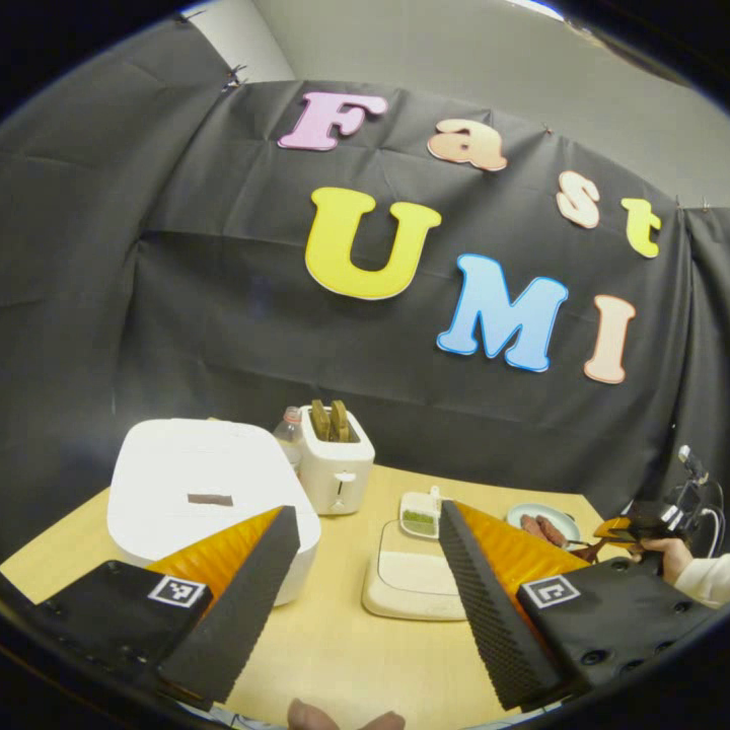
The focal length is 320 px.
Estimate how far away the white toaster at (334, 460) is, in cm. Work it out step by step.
Physical span ≈ 13.3 cm
Edge pixels: (301, 460), (372, 461)
Apparent span = √((372 - 301)² + (461 - 460)²) = 71 px
Depth = focal length · physical span / apparent span = 320 · 13.3 / 71 = 59.9 cm
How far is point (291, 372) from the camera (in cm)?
78.7
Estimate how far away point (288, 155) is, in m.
0.69
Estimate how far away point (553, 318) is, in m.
0.73
